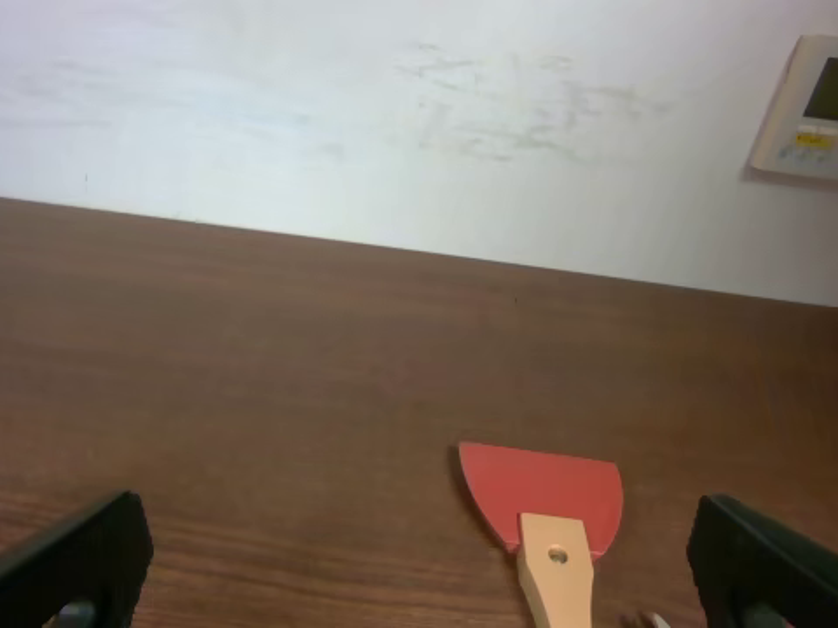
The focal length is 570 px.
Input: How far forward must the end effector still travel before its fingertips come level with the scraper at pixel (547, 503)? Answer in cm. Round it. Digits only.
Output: 17
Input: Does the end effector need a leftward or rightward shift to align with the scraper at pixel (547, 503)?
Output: right
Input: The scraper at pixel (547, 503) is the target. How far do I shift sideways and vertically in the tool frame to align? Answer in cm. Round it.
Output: right by 7, then down by 16
